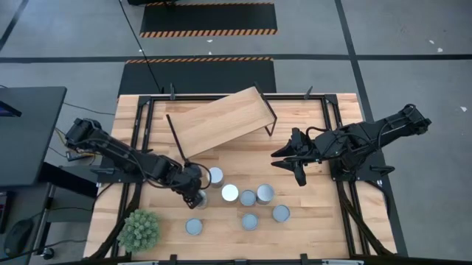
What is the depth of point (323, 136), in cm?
58.7
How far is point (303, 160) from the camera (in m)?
0.676
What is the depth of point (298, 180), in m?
0.636
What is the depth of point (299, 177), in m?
0.626
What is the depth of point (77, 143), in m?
0.652
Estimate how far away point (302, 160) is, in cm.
67.6
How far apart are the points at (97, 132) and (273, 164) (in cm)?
51.3
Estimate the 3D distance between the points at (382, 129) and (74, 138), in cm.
86.0
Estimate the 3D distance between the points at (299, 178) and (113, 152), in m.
0.514
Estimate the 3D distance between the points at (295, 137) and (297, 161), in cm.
7.4
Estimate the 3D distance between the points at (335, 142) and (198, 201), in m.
0.470
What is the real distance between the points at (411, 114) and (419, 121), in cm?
2.7
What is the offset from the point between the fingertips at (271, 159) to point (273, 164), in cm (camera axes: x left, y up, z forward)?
-0.4, -1.4, -1.8
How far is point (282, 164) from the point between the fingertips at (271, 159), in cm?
4.7
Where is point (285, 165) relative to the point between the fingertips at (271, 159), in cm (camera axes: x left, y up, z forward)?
-3.5, -1.6, -3.2
